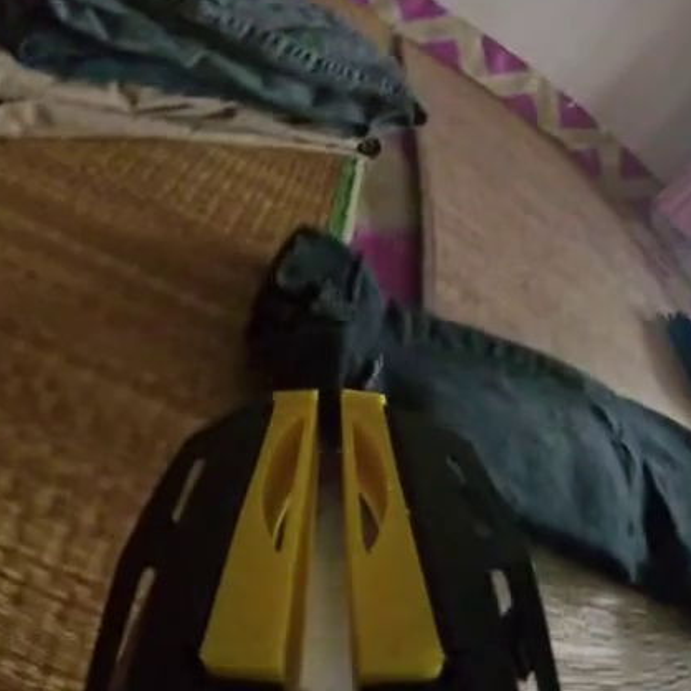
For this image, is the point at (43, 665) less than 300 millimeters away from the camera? yes
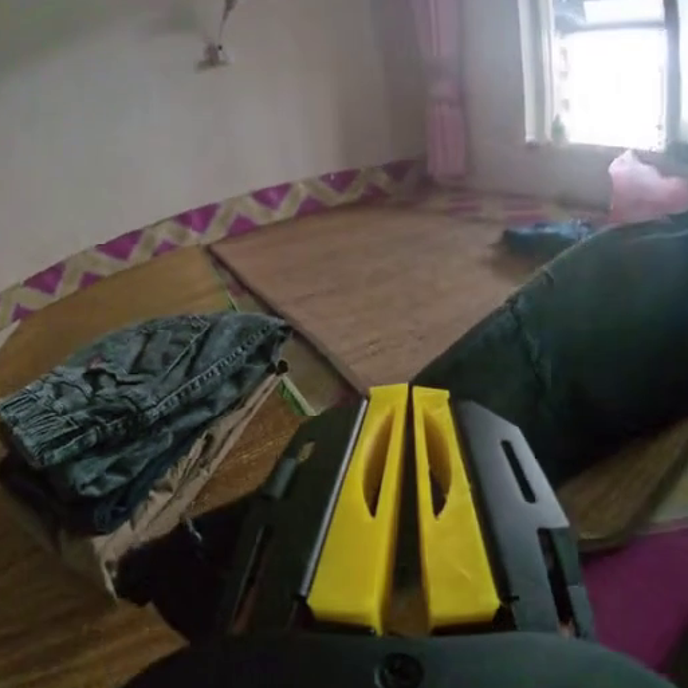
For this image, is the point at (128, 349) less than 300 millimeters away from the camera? no
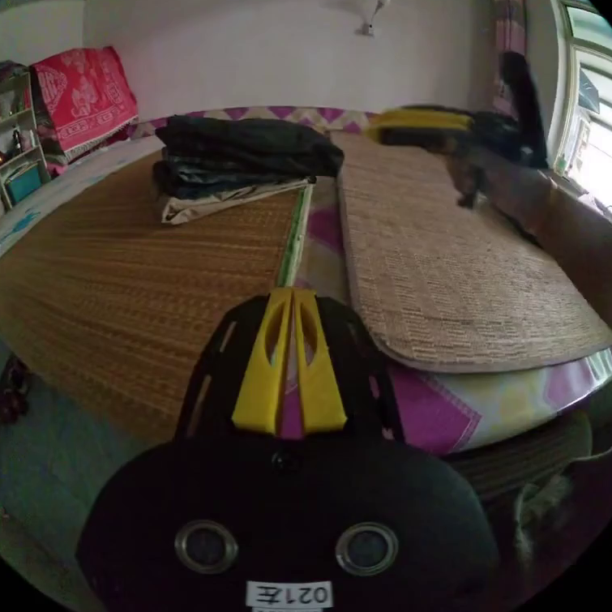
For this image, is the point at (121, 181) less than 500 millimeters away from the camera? no
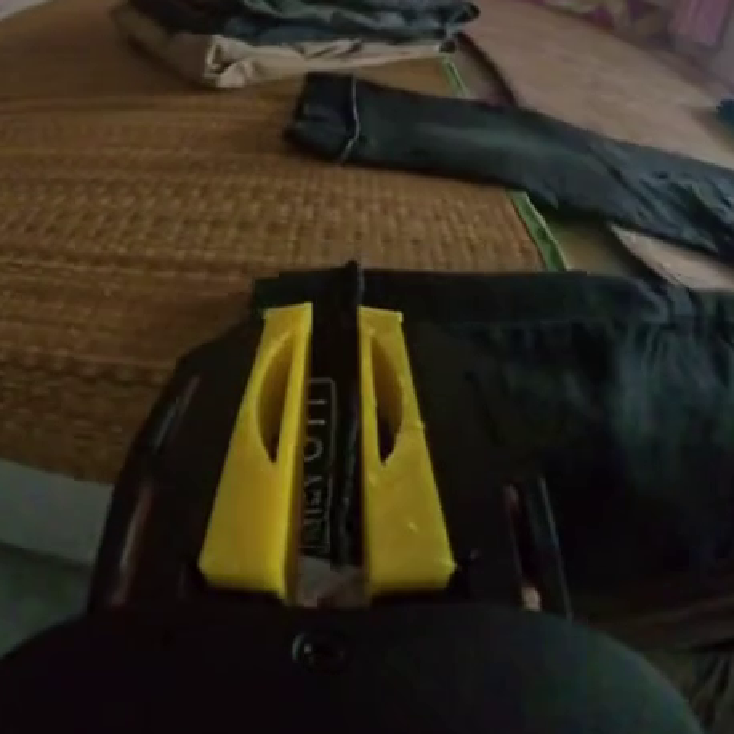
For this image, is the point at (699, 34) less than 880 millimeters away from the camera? no
